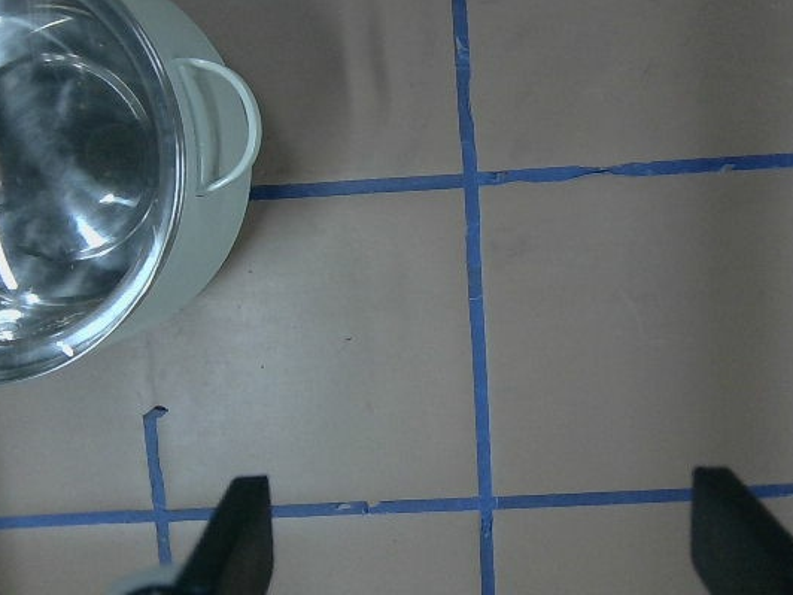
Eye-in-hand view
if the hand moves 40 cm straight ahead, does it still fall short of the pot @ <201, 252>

Nope

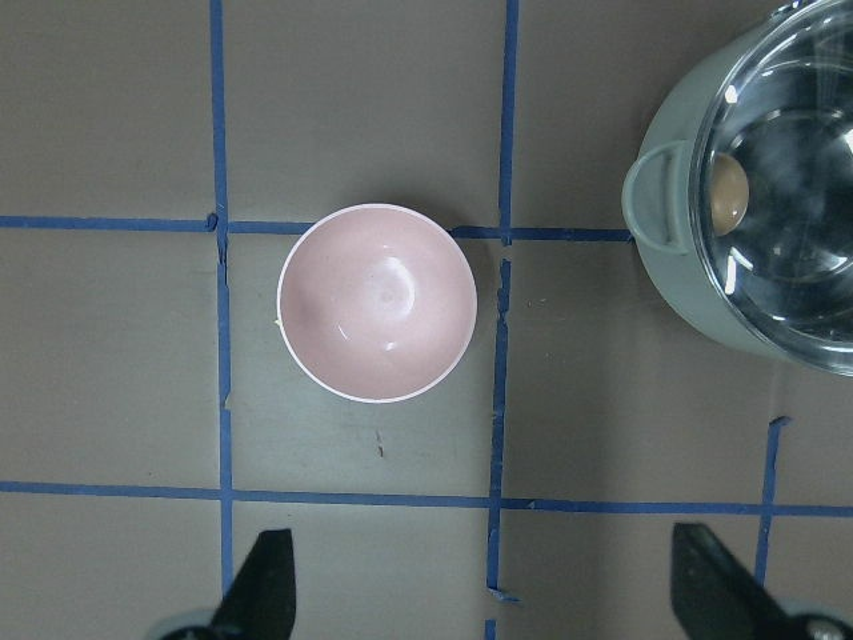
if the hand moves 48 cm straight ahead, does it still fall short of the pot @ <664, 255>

Nope

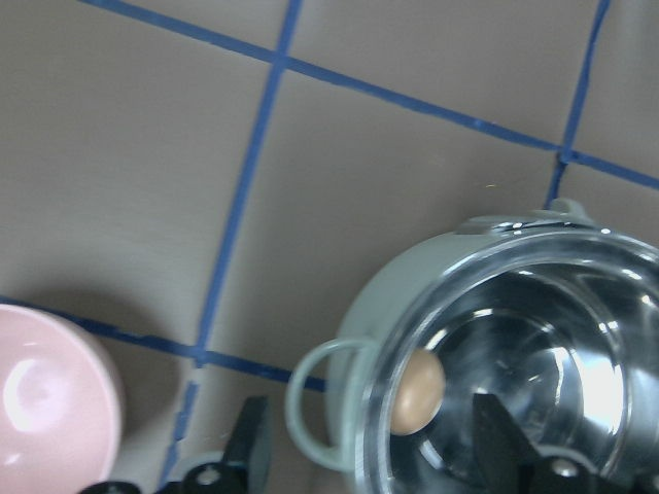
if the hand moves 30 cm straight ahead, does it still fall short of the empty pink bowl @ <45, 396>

Nope

